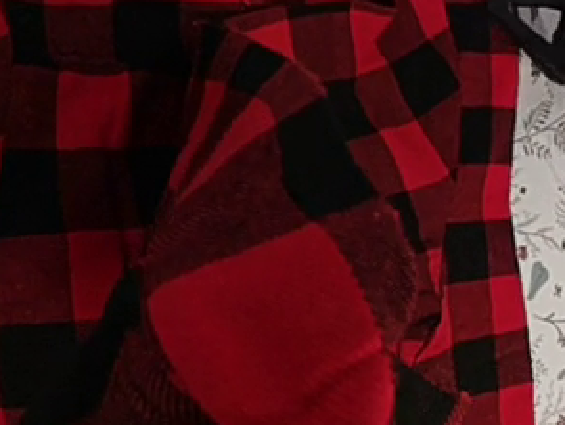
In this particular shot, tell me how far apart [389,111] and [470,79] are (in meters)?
0.071

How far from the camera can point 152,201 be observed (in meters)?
0.314

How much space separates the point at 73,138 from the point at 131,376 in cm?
23.0

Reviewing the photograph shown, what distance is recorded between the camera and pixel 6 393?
27.2 centimetres

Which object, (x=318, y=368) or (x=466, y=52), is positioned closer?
(x=318, y=368)

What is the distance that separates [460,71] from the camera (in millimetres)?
411

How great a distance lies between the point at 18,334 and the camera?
27.5 centimetres

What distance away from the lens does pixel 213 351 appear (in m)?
0.078

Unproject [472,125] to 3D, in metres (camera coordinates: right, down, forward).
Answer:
(0.124, -0.055, 0.411)

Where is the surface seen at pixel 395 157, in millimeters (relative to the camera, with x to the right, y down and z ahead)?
(66, -32, 378)

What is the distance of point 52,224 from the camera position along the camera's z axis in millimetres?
286

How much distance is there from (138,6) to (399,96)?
0.167m

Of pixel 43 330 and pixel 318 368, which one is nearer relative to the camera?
pixel 318 368

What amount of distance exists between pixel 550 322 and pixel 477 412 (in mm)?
106

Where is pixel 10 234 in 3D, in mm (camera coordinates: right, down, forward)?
(-120, 13, 274)

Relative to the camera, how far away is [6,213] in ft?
0.898

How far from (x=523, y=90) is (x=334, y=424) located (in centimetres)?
46.1

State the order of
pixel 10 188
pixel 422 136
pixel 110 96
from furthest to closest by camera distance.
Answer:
pixel 422 136
pixel 110 96
pixel 10 188

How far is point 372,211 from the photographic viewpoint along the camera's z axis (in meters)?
0.090

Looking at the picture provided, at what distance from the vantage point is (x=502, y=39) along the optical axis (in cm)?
41.9

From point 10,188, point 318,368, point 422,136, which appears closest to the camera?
point 318,368

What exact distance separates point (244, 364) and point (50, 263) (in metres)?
0.229

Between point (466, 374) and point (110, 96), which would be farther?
point (466, 374)
